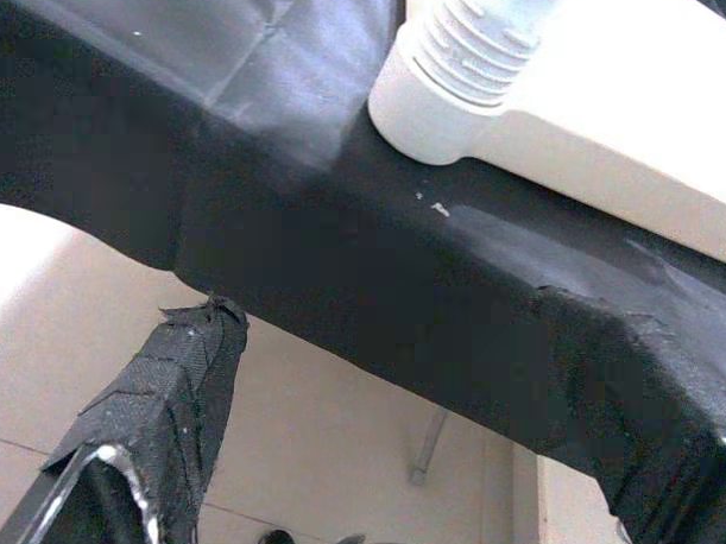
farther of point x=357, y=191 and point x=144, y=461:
point x=357, y=191
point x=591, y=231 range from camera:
25.4 centimeters
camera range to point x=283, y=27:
22.4 centimeters
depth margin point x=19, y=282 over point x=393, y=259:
51.6 centimeters
